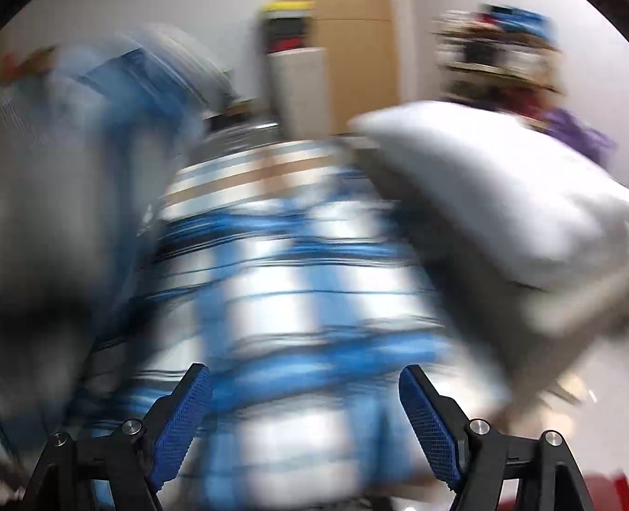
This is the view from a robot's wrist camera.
Say the depth of point [329, 431]. Answer in a sentence.
I'd estimate 14.9 cm.
depth from camera for point [224, 476]
Tell me briefly.
Approximately 12.8 cm.
Point [414, 456] — depth? Tell me briefly.
About 13.1 cm from the camera.
What depth would a depth sensor at the camera report for point [527, 169]? Tell me briefly.
Roughly 16.8 cm from the viewpoint.
is point [142, 354] further away than 34 cm from cam
no
closer to camera: point [193, 300] or point [186, 181]? Tell me briefly.
Looks like point [193, 300].
Not the pixel distance, the real one: how far is point [193, 300] from point [224, 476]? Answer in a sentence.
My estimate is 16.2 cm.
I'm wondering how far point [142, 354] is from point [414, 456]. Tell me briefly.
22.3 cm
